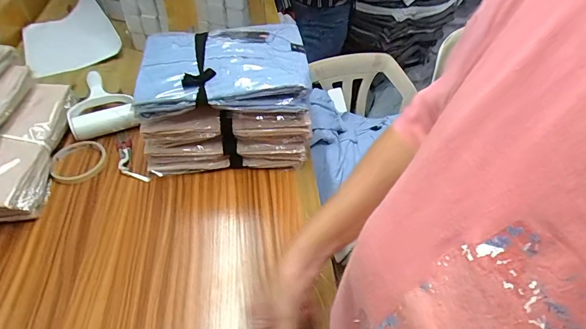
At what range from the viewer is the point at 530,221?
16.3cm

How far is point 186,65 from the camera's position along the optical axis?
21.43 inches

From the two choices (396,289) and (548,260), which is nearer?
(548,260)

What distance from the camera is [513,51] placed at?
184mm

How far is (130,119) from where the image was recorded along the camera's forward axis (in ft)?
2.16

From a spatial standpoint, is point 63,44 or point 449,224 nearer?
point 449,224

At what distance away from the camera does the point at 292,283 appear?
391 mm

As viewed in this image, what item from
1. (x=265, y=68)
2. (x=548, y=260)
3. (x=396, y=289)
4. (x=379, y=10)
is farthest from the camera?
(x=379, y=10)

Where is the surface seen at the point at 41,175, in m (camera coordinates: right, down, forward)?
(-0.378, 0.016, 0.554)

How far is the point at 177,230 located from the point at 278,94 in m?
0.25

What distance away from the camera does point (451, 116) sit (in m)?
0.21

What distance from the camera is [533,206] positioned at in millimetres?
163

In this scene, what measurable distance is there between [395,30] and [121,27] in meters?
1.12

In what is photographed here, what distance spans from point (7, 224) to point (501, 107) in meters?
0.62

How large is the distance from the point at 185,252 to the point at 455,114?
1.392ft

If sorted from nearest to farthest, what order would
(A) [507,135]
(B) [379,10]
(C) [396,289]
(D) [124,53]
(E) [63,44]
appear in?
(A) [507,135]
(C) [396,289]
(D) [124,53]
(E) [63,44]
(B) [379,10]

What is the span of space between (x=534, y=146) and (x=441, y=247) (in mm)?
66

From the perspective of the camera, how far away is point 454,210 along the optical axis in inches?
7.58

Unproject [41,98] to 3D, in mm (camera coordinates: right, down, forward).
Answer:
(-429, -113, 627)

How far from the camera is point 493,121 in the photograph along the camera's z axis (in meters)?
0.19

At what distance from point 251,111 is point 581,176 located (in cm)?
42.9

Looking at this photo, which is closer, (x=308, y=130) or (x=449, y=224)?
(x=449, y=224)

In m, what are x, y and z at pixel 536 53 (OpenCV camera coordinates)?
(0.116, -0.053, 0.175)
